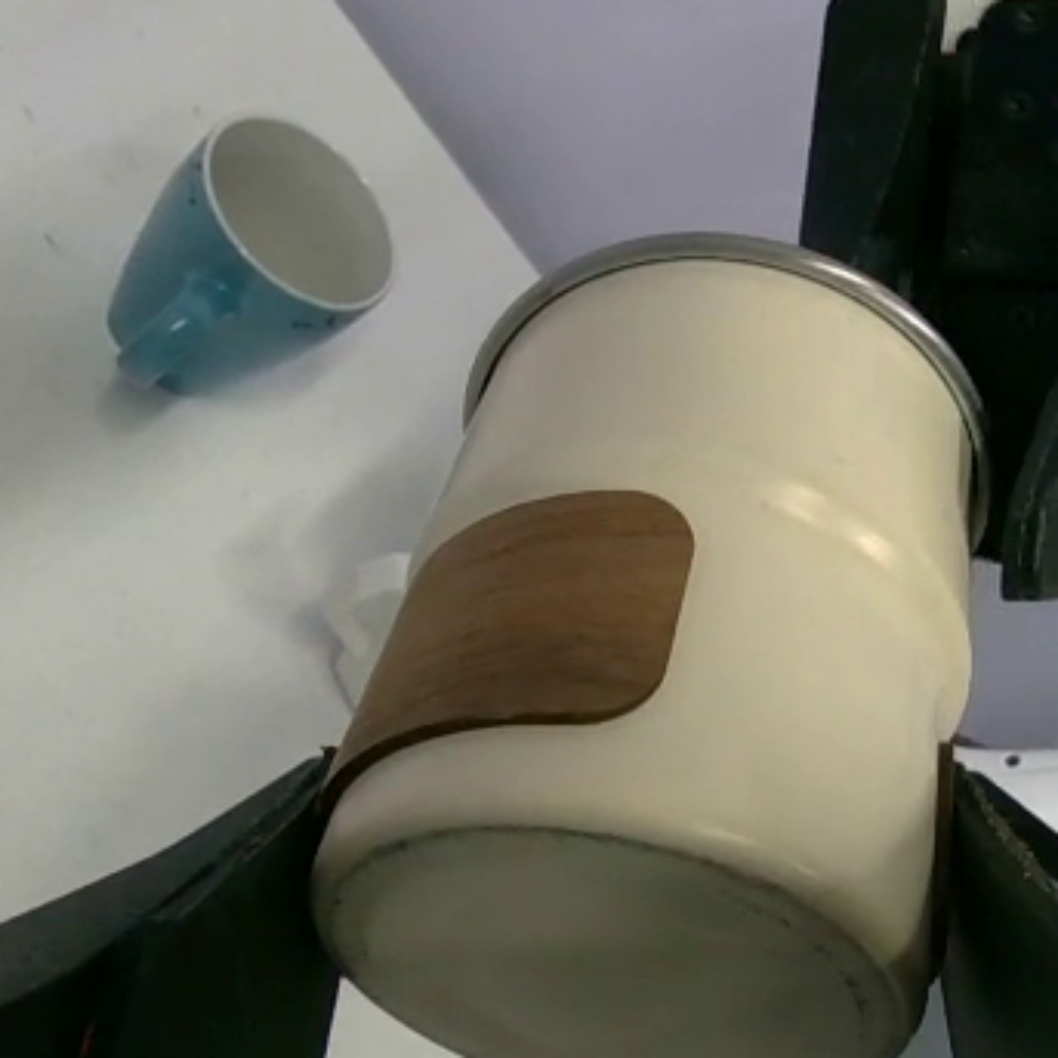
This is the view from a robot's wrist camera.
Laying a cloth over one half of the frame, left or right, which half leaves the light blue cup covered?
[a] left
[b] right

[a]

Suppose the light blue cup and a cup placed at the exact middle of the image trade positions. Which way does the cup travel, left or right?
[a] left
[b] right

[a]

